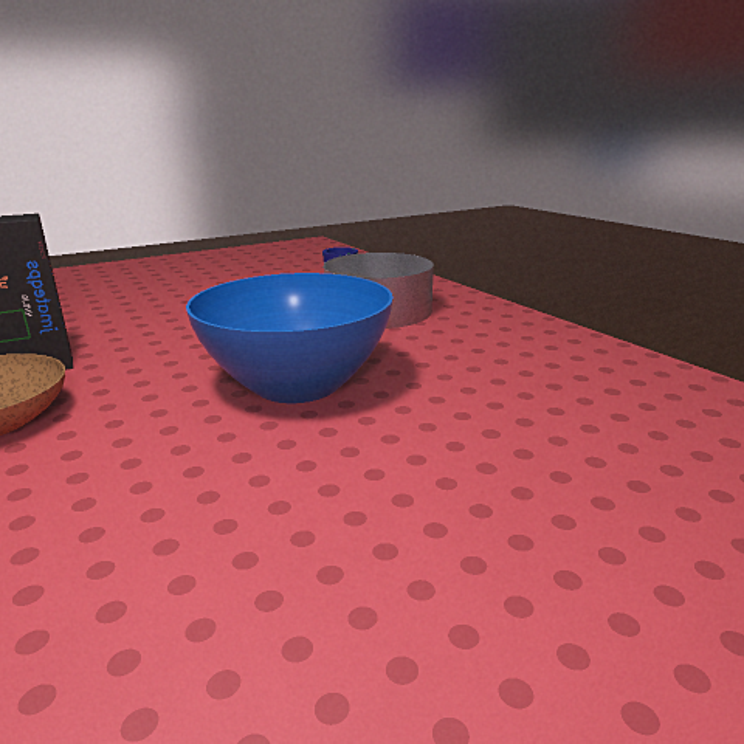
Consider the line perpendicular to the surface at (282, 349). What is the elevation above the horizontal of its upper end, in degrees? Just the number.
15
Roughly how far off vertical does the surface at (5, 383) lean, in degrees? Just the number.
49
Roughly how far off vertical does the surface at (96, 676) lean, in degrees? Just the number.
90
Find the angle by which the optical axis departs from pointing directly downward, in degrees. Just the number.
66
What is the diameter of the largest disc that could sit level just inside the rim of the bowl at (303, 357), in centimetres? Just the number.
16.3
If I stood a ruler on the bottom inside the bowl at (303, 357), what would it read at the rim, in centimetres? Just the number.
7.6
